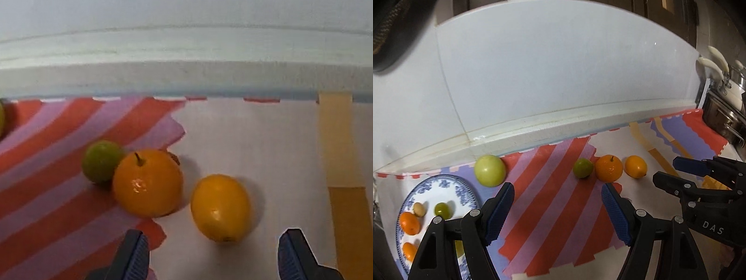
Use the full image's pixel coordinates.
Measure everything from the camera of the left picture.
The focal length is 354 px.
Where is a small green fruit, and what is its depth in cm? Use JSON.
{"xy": [103, 160], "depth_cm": 20.9}
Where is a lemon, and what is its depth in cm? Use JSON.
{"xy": [221, 208], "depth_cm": 17.5}
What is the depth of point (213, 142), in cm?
23.9
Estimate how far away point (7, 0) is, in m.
0.231
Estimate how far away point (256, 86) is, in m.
0.251
